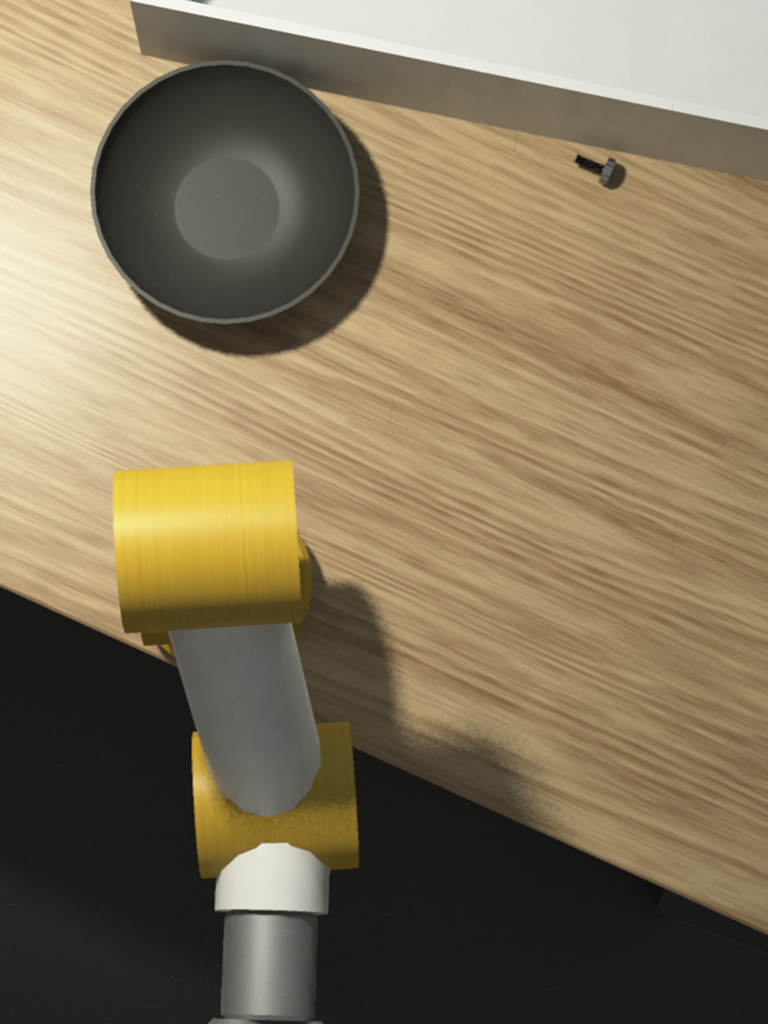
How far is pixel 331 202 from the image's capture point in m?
1.65

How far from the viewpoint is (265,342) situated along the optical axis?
5.457 feet

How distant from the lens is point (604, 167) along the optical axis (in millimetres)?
1672

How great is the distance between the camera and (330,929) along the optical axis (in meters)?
2.37

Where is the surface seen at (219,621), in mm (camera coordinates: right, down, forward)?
(-91, 61, 1335)

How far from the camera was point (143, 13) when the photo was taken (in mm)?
1585

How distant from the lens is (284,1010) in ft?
4.82

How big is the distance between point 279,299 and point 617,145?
260mm

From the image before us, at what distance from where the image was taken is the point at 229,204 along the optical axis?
1669 millimetres

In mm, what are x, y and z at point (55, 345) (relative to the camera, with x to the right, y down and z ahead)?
(-226, -114, 1658)

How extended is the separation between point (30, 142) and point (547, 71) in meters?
0.36

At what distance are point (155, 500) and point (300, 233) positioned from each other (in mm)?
402

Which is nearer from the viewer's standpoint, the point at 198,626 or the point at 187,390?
the point at 198,626

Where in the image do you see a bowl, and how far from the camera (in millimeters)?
(224,191), 1670 millimeters

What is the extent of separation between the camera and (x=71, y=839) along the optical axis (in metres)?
2.37

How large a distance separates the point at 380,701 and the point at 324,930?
0.78 meters

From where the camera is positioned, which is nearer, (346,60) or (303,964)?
(303,964)
